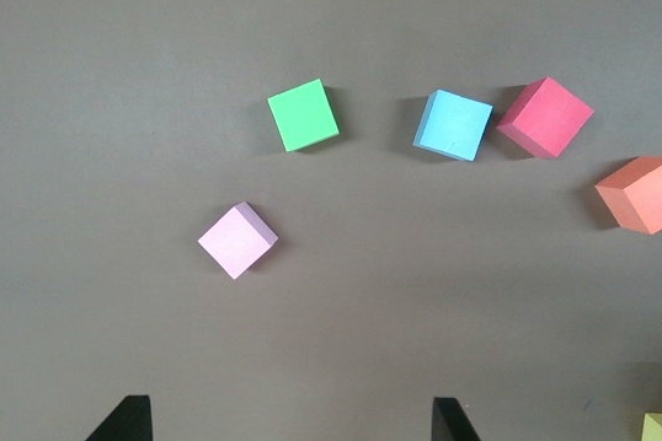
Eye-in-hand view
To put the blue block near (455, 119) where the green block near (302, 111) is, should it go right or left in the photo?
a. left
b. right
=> a
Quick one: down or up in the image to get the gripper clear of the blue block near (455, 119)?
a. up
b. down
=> b
